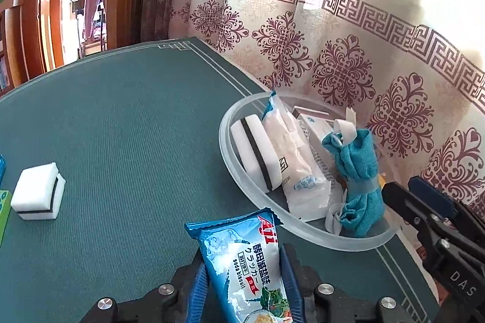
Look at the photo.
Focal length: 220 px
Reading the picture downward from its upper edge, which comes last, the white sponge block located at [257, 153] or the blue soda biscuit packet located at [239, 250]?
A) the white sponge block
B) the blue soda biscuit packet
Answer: B
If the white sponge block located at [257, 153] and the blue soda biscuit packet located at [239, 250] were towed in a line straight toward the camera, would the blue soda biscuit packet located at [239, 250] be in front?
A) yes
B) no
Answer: A
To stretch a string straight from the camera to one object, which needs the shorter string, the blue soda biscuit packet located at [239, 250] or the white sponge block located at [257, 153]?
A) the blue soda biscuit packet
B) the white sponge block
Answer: A
